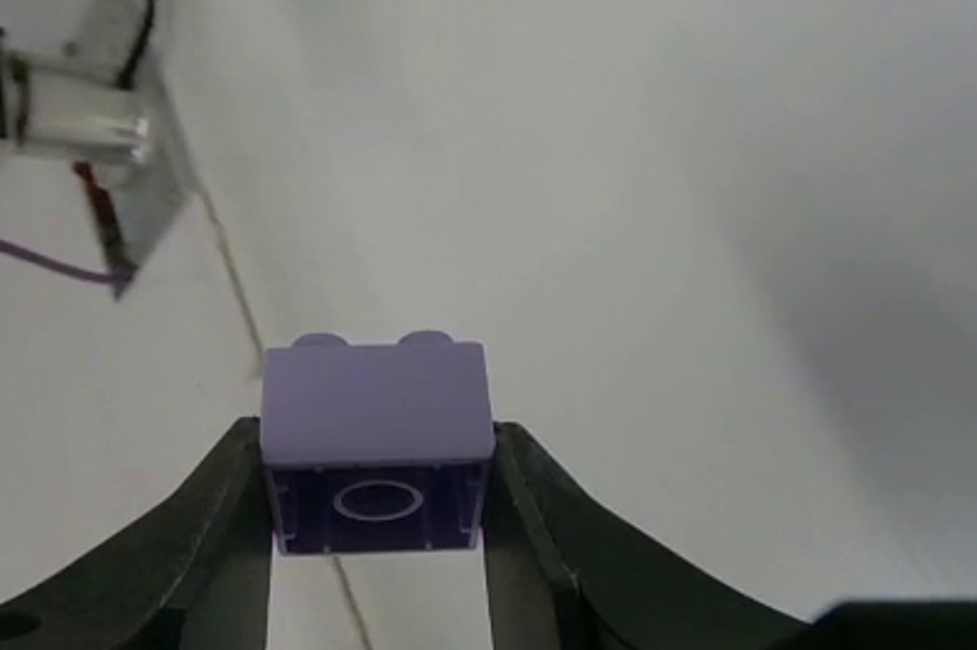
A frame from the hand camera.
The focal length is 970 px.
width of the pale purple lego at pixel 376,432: 3.2cm.
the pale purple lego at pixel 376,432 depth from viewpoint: 13.4cm.
